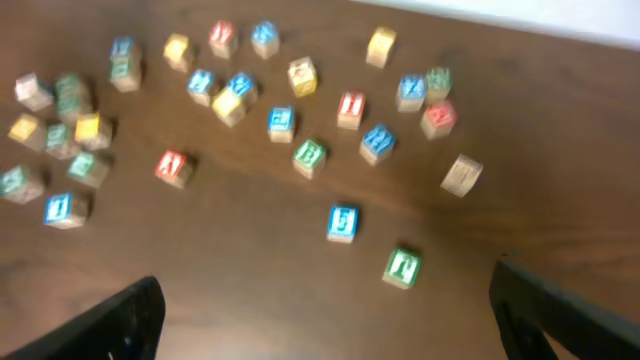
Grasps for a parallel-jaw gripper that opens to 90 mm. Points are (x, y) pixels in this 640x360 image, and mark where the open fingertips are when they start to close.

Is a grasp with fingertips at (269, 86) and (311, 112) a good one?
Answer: No

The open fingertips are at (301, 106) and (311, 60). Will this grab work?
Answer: Yes

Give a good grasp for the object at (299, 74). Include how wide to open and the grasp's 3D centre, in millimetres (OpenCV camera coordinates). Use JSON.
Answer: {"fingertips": [[285, 88], [319, 76]], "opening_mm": 54, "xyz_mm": [-20, -140, 472]}

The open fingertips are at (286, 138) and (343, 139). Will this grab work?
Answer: No

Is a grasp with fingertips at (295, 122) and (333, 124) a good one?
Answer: No

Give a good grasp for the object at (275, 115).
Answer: [[265, 128], [302, 130]]

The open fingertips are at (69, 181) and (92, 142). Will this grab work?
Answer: No

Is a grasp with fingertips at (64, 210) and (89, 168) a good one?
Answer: No

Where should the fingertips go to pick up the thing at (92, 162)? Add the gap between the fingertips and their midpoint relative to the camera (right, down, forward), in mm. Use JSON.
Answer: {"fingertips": [[67, 176], [120, 169]], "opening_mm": 74, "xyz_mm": [-303, -7, 437]}

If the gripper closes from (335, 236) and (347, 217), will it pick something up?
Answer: No

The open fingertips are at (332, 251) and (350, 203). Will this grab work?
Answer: Yes

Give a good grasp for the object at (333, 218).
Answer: [[321, 224], [363, 230]]

